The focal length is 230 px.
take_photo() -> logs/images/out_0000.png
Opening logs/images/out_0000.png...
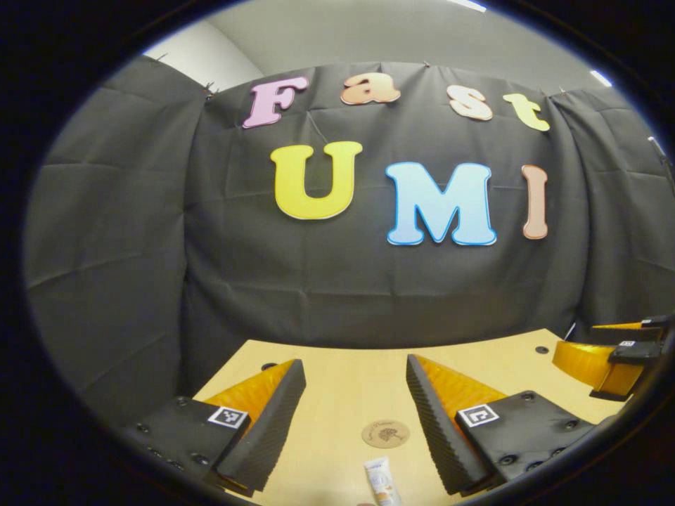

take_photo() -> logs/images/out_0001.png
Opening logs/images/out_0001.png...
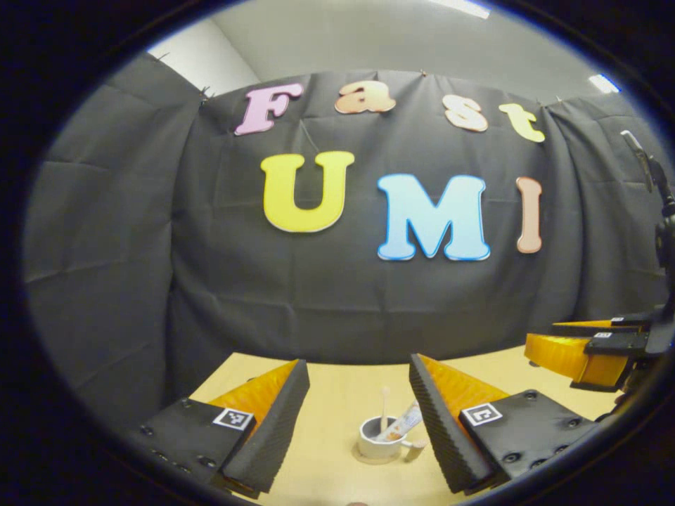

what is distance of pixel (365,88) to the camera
80.0 cm
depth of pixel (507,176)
67.8 cm
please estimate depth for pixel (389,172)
74.4 cm
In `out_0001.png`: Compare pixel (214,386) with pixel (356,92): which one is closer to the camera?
Pixel (214,386)
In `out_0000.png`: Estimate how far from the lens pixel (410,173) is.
73.1 cm
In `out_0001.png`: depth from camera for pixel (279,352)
73.2 cm
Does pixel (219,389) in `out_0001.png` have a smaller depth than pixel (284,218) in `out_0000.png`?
Yes
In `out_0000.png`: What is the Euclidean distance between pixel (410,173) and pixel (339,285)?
52.2 cm
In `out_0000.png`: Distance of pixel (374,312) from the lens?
75.4 cm
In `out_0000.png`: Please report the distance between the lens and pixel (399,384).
48.9 cm
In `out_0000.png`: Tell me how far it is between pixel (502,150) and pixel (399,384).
105.5 cm
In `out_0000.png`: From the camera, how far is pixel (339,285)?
77.1 cm
